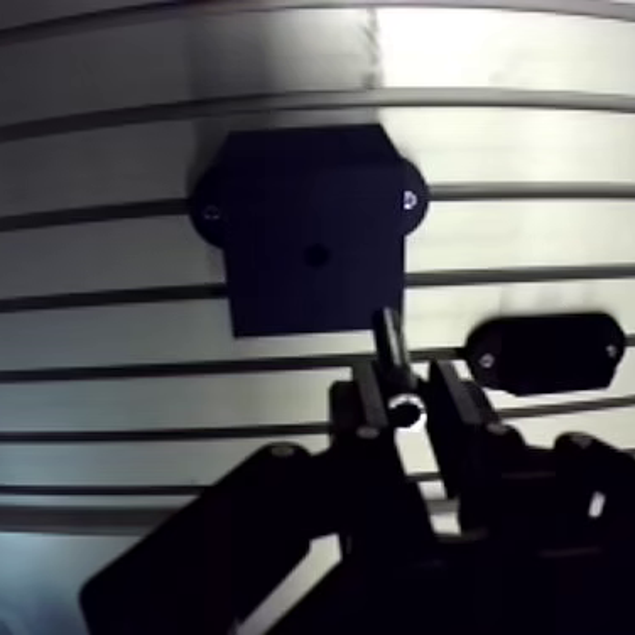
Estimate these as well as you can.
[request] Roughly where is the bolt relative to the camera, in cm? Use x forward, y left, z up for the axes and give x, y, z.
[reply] (18.8, -3.0, -0.7)
